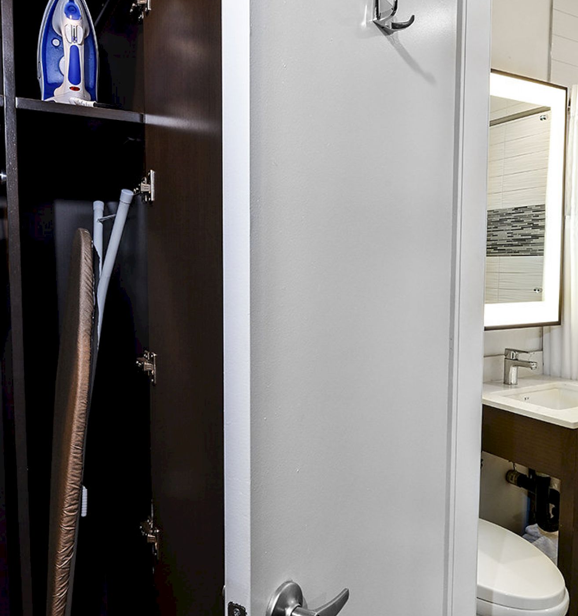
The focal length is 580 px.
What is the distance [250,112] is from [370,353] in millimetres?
374

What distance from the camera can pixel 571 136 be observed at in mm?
2356

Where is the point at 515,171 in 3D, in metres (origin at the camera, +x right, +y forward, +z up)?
(0.92, 2.35, 0.55)

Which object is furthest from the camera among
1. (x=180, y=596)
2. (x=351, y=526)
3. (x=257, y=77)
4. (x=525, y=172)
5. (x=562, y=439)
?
(x=525, y=172)

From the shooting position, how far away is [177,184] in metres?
1.15

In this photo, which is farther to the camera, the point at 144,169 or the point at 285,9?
the point at 144,169

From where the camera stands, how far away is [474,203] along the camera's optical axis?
1.01m

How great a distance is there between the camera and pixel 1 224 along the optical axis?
55.4 inches

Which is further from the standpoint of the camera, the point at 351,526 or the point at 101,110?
the point at 101,110

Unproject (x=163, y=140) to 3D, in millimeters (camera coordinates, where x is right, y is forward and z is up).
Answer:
(-266, 1229, 356)

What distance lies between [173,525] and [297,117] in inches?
36.5

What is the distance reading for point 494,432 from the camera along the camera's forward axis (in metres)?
2.06

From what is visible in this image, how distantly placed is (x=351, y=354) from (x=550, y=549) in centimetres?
191

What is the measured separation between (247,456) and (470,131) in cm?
69

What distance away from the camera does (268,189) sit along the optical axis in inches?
26.0

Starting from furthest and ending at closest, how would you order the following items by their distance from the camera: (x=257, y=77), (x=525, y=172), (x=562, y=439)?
(x=525, y=172)
(x=562, y=439)
(x=257, y=77)

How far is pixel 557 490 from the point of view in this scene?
2.30 metres

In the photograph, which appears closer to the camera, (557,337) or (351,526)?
(351,526)

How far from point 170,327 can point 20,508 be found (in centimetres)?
56

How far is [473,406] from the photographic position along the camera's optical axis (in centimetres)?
105

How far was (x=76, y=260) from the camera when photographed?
4.58ft

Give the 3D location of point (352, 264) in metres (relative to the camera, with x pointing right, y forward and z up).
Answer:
(0.09, 0.78, 0.06)

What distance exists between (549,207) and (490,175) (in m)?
0.29
